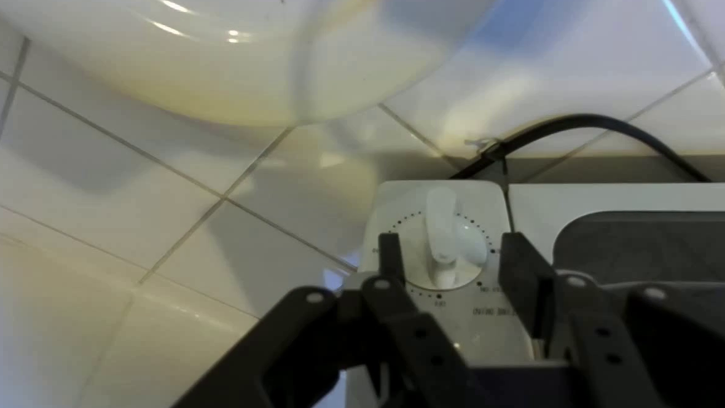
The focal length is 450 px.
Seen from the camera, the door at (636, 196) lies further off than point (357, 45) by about three centimetres.
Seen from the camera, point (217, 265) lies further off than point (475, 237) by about fourteen centimetres.
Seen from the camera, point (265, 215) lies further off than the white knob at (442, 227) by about ten centimetres.
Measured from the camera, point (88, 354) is thirty-two centimetres away.
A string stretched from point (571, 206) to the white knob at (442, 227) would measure seven centimetres.
